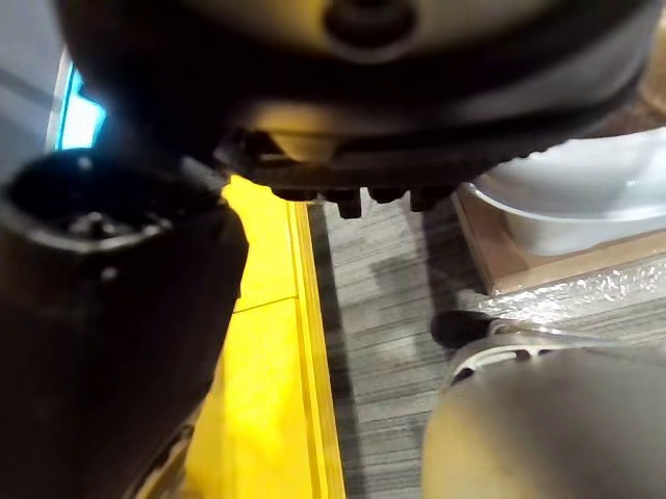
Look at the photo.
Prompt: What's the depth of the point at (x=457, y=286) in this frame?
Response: Approximately 607 mm

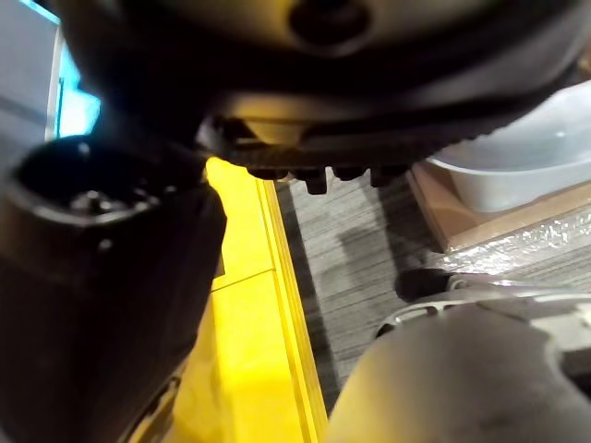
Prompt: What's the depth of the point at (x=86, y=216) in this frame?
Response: Approximately 45 mm

